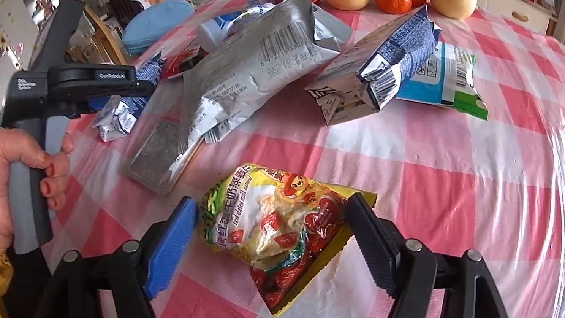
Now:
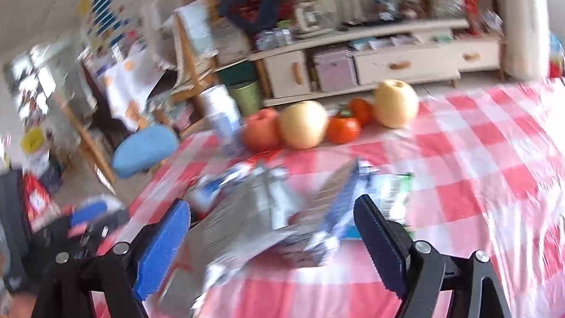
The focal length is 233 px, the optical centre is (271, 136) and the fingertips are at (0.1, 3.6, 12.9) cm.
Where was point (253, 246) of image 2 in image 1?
[273, 68]
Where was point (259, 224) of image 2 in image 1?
[289, 36]
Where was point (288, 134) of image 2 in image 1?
out of view
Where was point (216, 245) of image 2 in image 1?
[216, 74]
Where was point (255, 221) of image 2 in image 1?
[283, 34]
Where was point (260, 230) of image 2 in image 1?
[291, 45]
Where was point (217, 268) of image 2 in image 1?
[212, 107]
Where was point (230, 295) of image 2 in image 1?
[227, 155]
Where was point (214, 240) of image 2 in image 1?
[215, 69]
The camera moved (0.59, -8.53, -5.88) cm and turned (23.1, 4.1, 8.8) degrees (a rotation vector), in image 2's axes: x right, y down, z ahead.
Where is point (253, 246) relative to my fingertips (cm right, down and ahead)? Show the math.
In image 1: (273, 68)
Lens distortion: too large to triangulate
Depth ≈ 19.9 cm
Right of the camera ≈ -1.6 cm
Down from the camera ≈ 10.2 cm
Offset = (right, down, depth) - fingertips = (-1.6, 10.2, 19.9) - (0.1, 3.6, 12.9) = (-1.7, 6.6, 7.0) cm
Between the fingers? no
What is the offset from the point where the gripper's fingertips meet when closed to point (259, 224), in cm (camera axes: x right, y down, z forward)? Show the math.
In image 1: (289, 36)
Lens distortion: too large to triangulate
Depth ≈ 20.7 cm
Right of the camera ≈ -1.1 cm
Down from the camera ≈ 8.2 cm
Offset = (right, down, depth) - fingertips = (-1.1, 8.2, 20.7) - (0.1, 3.6, 12.9) = (-1.2, 4.6, 7.8) cm
Between the fingers? no
